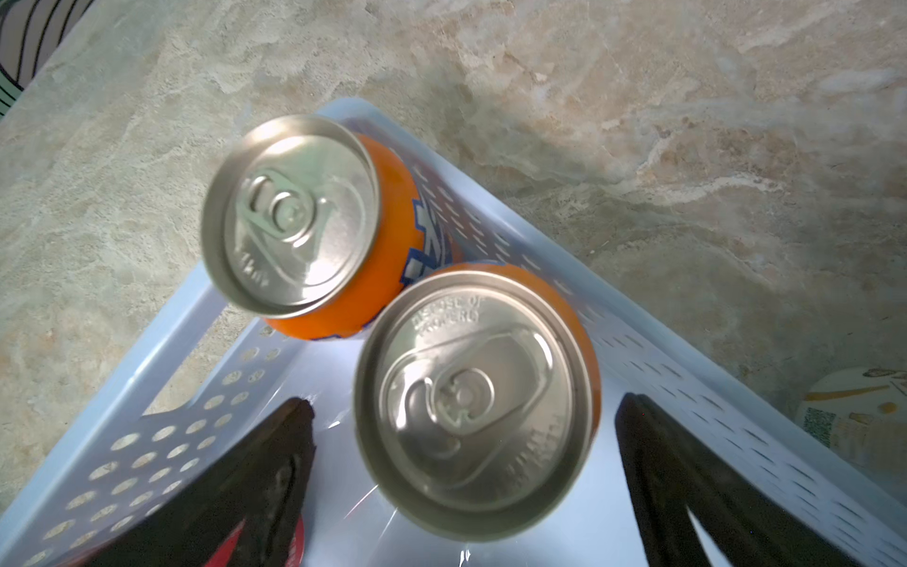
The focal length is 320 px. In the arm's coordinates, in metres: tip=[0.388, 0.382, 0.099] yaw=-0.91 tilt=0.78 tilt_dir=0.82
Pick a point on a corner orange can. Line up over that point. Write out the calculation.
Corner orange can: pixel (295, 215)
Where the gripper would land: (484, 429)
Gap right in the image ≈ -0.046 m
Gap up in the image ≈ 0.065 m
Image right, in the arm's axes = (cos(yaw), sin(yaw)) = (cos(-0.91), sin(-0.91)) = (0.614, -0.790)
Image up, in the arm's axes = (-sin(yaw), cos(yaw)) = (0.790, 0.614)
Move = gap right × image right + gap up × image up = -0.046 × (0.614, -0.790) + 0.065 × (0.790, 0.614) = (0.023, 0.076) m
Target = tip + move = (0.388, 0.382) + (0.023, 0.076) = (0.411, 0.458) m
Distance to move = √(0.023² + 0.076²) = 0.079 m
Lined up before moving (within 0.02 m)? 0.079 ≥ 0.02, so no
